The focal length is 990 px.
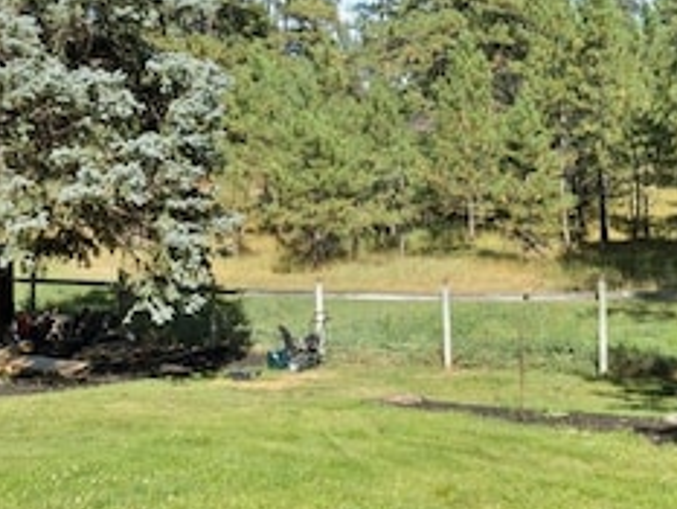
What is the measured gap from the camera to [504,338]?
53.4 feet

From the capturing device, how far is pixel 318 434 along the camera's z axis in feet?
30.9

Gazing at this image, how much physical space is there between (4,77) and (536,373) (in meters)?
7.93

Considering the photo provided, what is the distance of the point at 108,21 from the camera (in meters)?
14.2

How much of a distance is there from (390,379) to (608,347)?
3.49 m

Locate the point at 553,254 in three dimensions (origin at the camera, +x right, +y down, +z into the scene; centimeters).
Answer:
(637, 1, 2889)

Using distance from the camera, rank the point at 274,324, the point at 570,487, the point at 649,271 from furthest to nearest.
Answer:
1. the point at 649,271
2. the point at 274,324
3. the point at 570,487

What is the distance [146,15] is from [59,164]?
2.40 m

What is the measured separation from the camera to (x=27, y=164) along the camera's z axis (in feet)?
46.6

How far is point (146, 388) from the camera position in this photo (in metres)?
13.8

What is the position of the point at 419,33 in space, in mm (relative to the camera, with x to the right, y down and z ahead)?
(2995, -8079, 35883)

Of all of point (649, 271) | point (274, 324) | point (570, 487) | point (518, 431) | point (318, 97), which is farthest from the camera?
point (318, 97)

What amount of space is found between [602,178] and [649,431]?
2121 cm

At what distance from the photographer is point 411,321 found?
1847 centimetres

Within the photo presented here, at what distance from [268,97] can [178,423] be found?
21127 mm

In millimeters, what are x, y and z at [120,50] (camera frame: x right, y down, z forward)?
(-3077, -2959, 14847)

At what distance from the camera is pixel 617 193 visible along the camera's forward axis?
108ft

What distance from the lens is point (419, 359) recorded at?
1540cm

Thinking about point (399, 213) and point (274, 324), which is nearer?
point (274, 324)

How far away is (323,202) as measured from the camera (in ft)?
92.0

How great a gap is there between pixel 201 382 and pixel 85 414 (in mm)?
3303

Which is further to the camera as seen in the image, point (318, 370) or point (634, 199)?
point (634, 199)

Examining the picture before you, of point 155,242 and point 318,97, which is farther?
point 318,97
